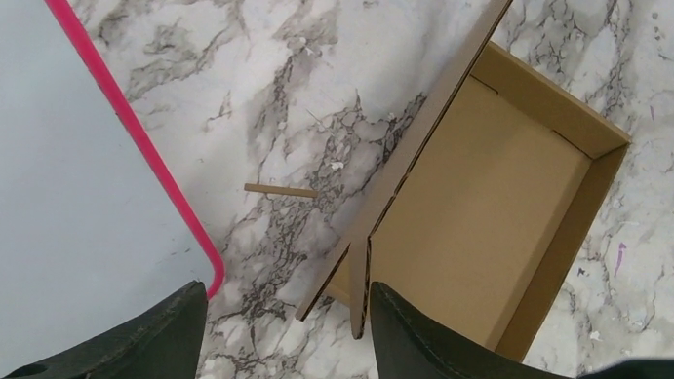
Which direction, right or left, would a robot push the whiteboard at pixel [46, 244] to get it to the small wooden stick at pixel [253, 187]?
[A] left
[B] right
[B] right
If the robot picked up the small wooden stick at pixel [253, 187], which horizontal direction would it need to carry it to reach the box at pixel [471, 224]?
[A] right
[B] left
[A] right
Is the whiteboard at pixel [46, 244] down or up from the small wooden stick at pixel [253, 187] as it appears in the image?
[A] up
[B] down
[B] down
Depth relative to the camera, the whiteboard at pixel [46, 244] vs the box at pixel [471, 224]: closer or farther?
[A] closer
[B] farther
[A] closer
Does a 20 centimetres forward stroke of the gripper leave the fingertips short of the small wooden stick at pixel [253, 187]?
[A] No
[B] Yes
[A] No
